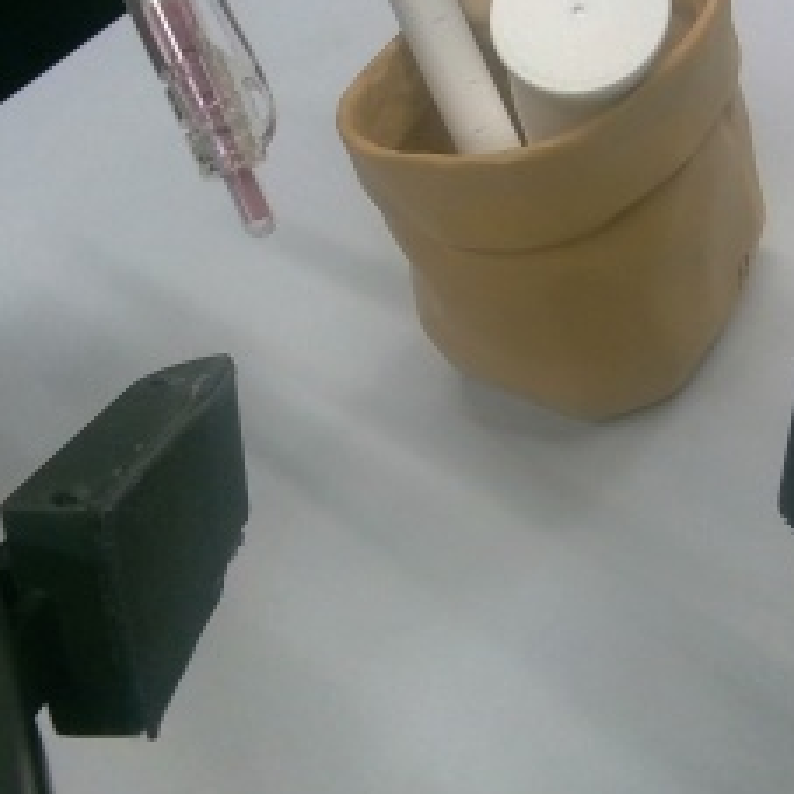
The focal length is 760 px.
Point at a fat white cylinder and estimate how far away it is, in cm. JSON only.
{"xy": [578, 33], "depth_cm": 11.3}
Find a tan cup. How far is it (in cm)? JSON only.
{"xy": [578, 239], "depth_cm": 13.1}
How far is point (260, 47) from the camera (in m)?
0.370
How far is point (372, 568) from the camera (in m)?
0.172
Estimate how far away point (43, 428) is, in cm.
23.9
